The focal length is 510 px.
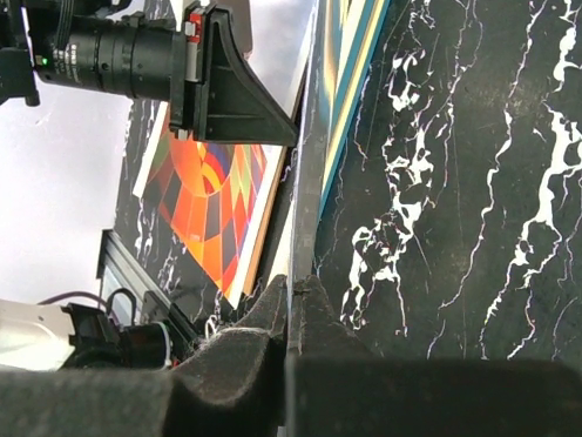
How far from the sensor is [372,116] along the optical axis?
39.6 centimetres

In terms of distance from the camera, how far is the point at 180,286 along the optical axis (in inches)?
26.22

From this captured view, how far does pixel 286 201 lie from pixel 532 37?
255 mm

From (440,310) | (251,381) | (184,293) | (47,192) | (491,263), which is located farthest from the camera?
(47,192)

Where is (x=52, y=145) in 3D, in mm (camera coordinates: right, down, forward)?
(-367, -113, 805)

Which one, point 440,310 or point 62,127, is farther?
point 62,127

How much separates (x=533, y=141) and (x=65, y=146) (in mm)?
725

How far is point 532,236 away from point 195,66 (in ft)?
0.827

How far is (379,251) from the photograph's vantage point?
0.385 meters

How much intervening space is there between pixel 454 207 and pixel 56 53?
29.5 cm

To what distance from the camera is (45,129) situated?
792 mm

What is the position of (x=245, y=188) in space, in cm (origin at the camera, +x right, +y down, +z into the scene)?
(-4.6, -3.1, 53.5)

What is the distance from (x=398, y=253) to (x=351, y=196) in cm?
6.7

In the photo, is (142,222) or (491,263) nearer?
(491,263)

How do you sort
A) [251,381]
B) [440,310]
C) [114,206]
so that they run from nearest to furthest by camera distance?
[251,381] < [440,310] < [114,206]

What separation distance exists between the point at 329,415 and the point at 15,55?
394 millimetres

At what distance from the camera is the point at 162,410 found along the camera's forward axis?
0.033 metres

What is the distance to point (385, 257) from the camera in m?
0.381

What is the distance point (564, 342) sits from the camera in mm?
271

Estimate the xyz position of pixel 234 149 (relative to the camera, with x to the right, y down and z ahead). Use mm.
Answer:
(-60, -74, 556)

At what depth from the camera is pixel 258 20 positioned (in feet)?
1.738

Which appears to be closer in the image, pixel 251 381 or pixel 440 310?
pixel 251 381

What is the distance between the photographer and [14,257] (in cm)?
83.5
